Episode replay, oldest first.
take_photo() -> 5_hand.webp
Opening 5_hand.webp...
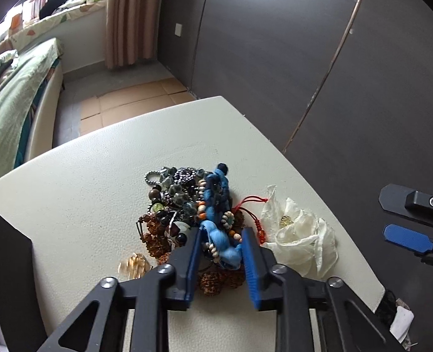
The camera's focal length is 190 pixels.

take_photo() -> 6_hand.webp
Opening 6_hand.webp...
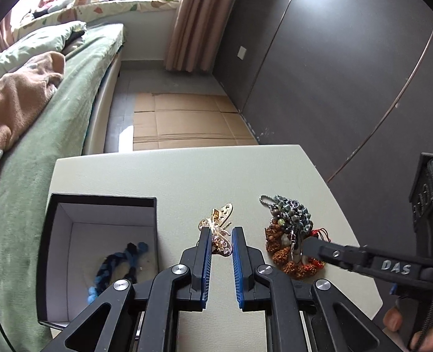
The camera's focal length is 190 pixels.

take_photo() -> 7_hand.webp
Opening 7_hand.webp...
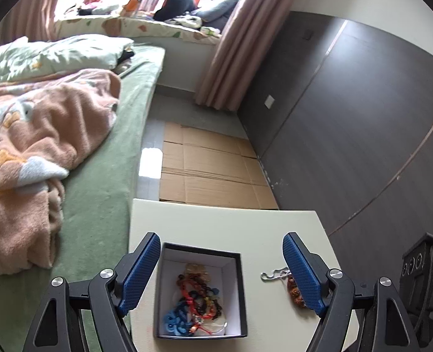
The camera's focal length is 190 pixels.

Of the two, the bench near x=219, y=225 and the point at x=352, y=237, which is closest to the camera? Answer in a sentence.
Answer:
Depth-wise, of the bench near x=219, y=225 and the point at x=352, y=237, the nearer is the bench near x=219, y=225.
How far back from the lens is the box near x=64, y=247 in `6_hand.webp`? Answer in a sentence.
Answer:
The camera depth at the box near x=64, y=247 in `6_hand.webp` is 0.135 m.
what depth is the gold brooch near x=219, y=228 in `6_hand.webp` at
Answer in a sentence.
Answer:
The z-distance from the camera to the gold brooch near x=219, y=228 in `6_hand.webp` is 0.125 m.
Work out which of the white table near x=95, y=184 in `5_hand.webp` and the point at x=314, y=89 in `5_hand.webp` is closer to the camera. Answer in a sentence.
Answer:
Of the white table near x=95, y=184 in `5_hand.webp` and the point at x=314, y=89 in `5_hand.webp`, the lower depth value goes to the white table near x=95, y=184 in `5_hand.webp`.
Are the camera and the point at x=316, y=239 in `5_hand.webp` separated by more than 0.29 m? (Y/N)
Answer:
N
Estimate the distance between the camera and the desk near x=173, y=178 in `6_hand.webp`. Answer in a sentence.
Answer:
Along the camera's viewing axis, the desk near x=173, y=178 in `6_hand.webp` is 0.240 m out.
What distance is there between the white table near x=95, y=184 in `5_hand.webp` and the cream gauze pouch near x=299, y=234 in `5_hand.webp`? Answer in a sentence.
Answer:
The distance from the white table near x=95, y=184 in `5_hand.webp` to the cream gauze pouch near x=299, y=234 in `5_hand.webp` is 0.199 m.
